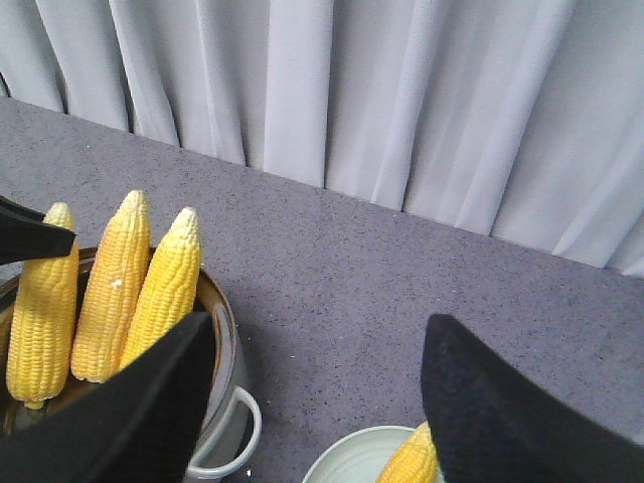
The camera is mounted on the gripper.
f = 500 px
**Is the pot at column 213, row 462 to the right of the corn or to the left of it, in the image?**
right

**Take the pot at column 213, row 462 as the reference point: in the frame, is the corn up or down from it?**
up

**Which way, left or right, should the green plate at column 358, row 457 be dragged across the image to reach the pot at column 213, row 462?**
left

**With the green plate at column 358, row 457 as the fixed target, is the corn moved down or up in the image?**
down

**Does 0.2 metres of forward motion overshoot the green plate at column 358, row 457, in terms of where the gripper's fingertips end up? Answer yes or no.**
no

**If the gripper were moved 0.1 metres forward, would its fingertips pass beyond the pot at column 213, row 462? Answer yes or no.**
no

